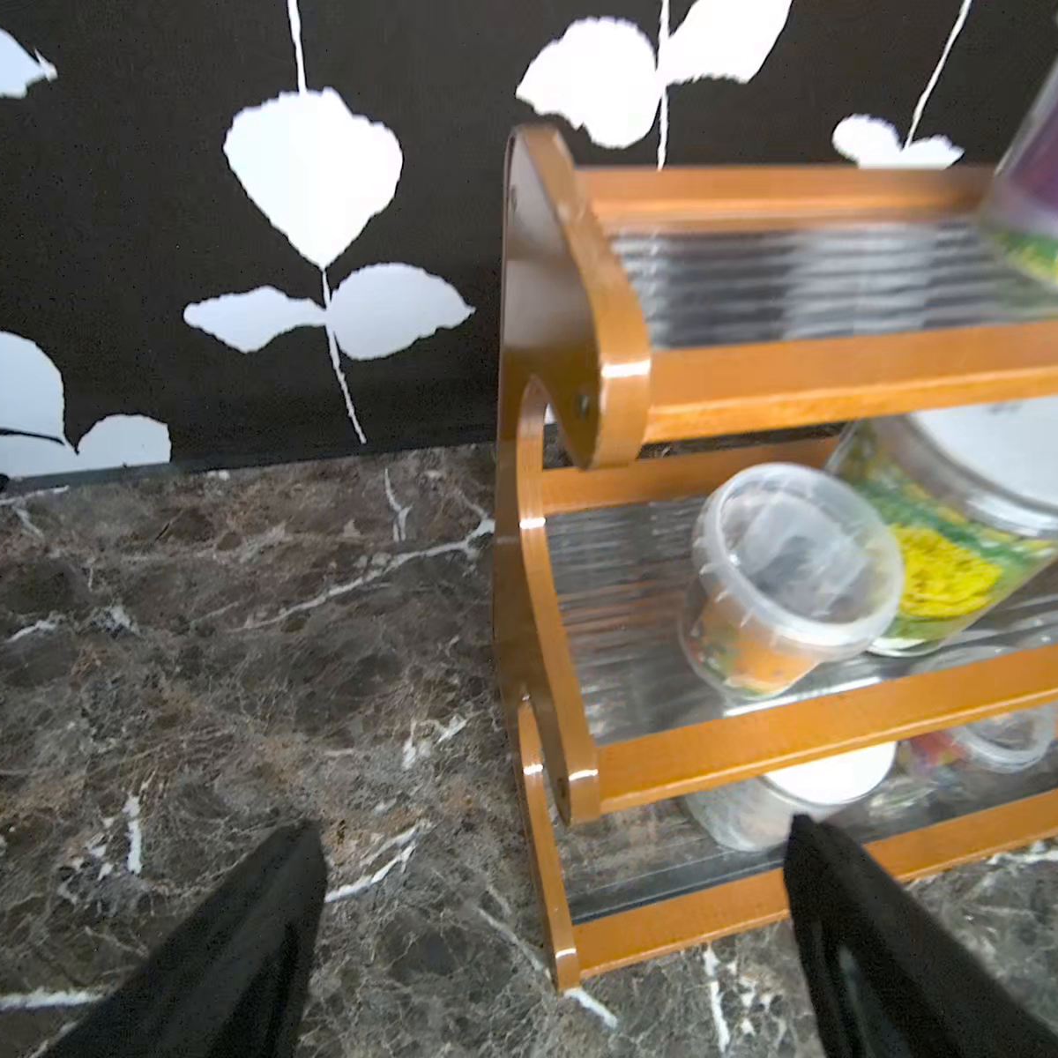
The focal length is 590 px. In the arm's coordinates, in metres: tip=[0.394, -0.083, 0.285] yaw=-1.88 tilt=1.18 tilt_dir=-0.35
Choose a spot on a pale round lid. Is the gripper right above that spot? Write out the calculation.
Pale round lid: pixel (845, 777)
Where the gripper would land: (510, 990)
Offset right in the image ≈ 0.141 m
Offset up in the image ≈ 0.063 m
Image right, in the arm's axes = (cos(yaw), sin(yaw)) = (cos(-1.88), sin(-1.88)) = (-0.304, -0.953)
Image up, in the arm's axes = (-sin(yaw), cos(yaw)) = (0.953, -0.304)
Move = offset right × image right + offset up × image up = 0.141 × (-0.304, -0.953) + 0.063 × (0.953, -0.304) = (0.017, -0.154) m
New position = tip + move = (0.394, -0.083) + (0.017, -0.154) = (0.411, -0.237) m
Length of the move = √(0.017² + (-0.154)²) = 0.155 m
Lined up (within 0.02 m)? 0.155 ≥ 0.02, so no
